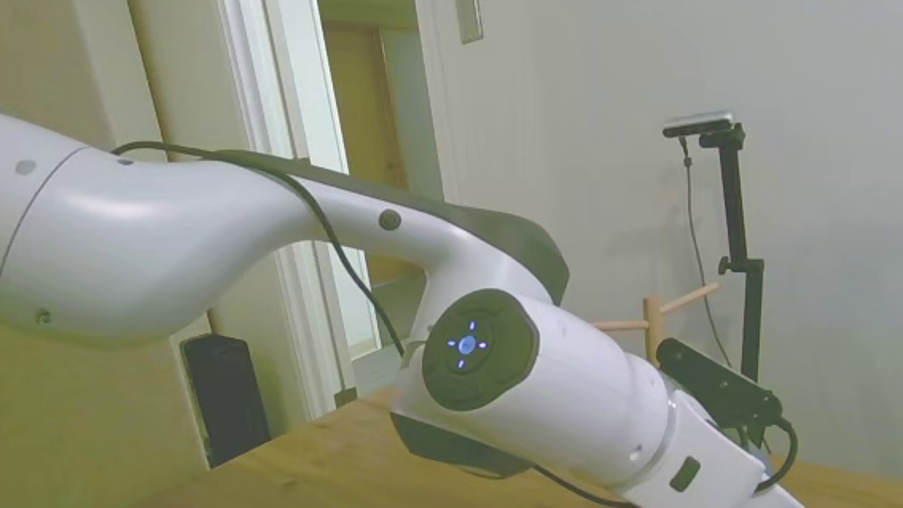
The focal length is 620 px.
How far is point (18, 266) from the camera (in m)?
0.302
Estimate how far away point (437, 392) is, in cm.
32.3
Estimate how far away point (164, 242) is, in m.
0.328
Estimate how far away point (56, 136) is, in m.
0.331
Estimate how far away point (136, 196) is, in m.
0.327
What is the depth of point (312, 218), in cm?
39.0
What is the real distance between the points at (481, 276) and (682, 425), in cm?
15.8
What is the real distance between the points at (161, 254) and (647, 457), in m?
0.294
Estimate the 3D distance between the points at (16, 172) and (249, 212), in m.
0.107
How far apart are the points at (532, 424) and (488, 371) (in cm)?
3.8
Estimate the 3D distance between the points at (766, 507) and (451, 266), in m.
0.245
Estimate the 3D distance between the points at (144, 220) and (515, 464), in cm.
24.9
